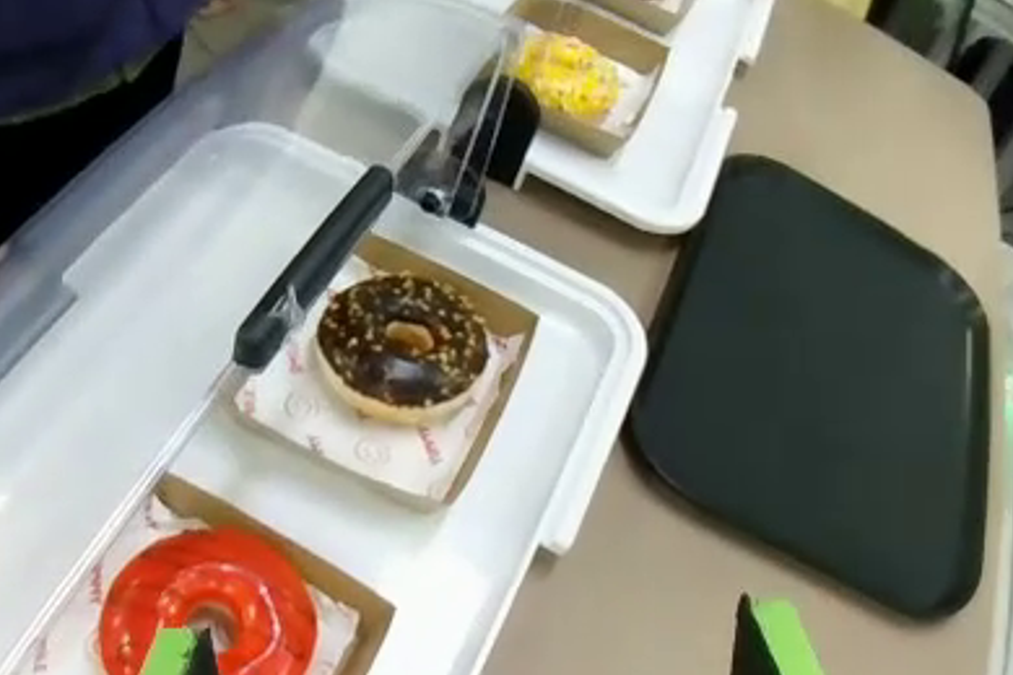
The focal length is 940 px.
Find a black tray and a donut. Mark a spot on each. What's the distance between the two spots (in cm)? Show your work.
Black tray: pixel (811, 401), depth ~ 58.1 cm
Donut: pixel (224, 582), depth ~ 39.1 cm
Difference in the image plane ~ 35.1 cm
Depth difference = 58.1 - 39.1 = 19.0 cm
Straight-line distance = sqrt(difference in the image plane**2 + depth difference**2) = sqrt(35.1**2 + 19.0**2) = 39.9 cm
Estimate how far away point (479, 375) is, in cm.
49.9
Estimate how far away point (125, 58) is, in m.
0.647
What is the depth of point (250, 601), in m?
0.390
